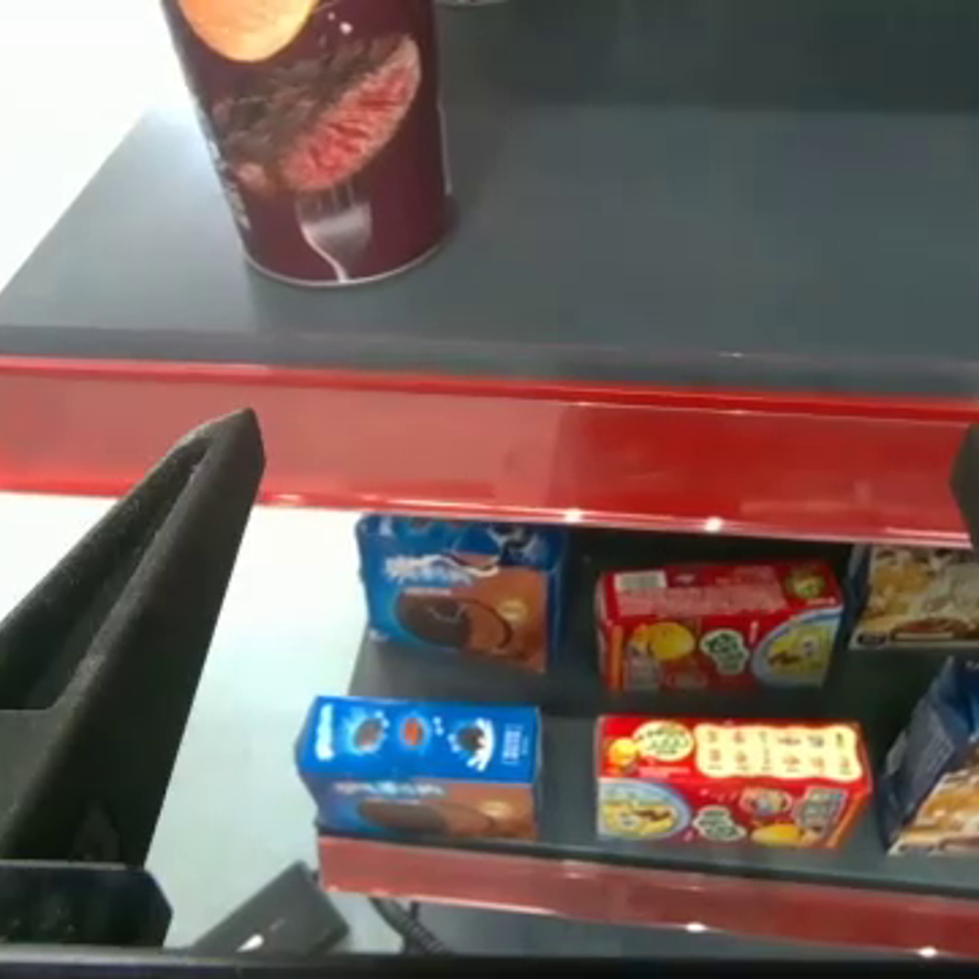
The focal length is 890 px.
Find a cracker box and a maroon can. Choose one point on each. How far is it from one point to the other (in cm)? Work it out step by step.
Cracker box: pixel (702, 779), depth ~ 48.3 cm
Maroon can: pixel (308, 69), depth ~ 20.6 cm
Difference in the image plane ~ 29.1 cm
Depth difference = 48.3 - 20.6 = 27.7 cm
Total distance = sqrt(difference in the image plane**2 + depth difference**2) = sqrt(29.1**2 + 27.7**2) = 40.2 cm
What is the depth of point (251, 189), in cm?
23.1
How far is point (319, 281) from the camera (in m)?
0.248
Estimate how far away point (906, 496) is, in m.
0.227
